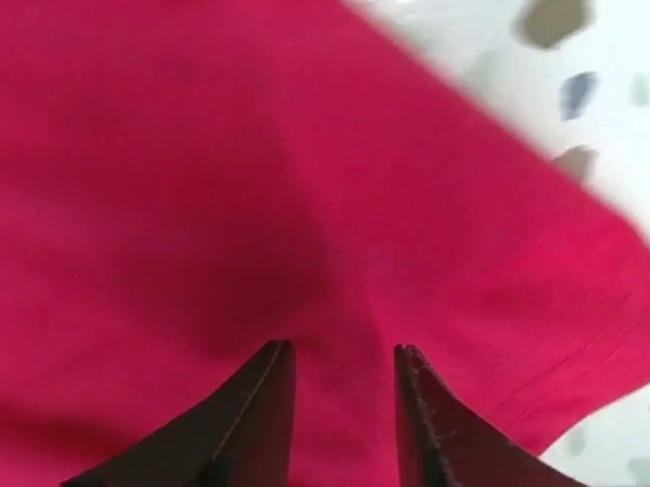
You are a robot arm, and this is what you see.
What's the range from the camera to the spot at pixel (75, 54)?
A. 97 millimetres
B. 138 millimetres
B
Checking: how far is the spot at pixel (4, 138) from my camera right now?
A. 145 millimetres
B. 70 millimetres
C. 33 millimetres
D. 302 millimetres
A
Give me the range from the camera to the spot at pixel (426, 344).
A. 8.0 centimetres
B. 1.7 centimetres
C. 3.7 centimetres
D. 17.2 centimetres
D
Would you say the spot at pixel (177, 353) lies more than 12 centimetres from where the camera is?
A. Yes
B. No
A
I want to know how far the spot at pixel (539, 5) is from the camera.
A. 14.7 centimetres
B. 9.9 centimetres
A
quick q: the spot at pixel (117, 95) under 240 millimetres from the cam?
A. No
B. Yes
B
